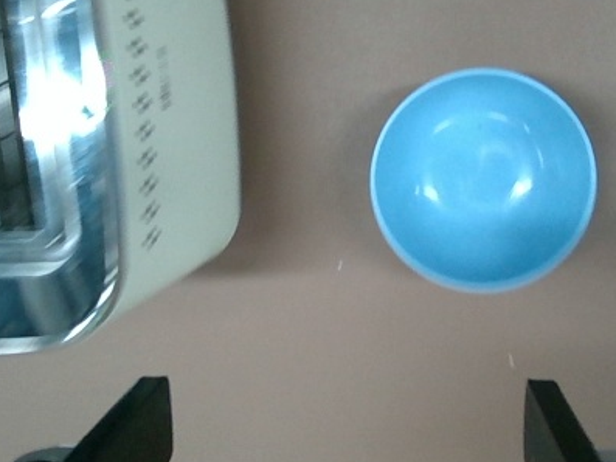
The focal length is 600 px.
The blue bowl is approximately 5.4 in in width.
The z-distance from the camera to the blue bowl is 15.5 in.
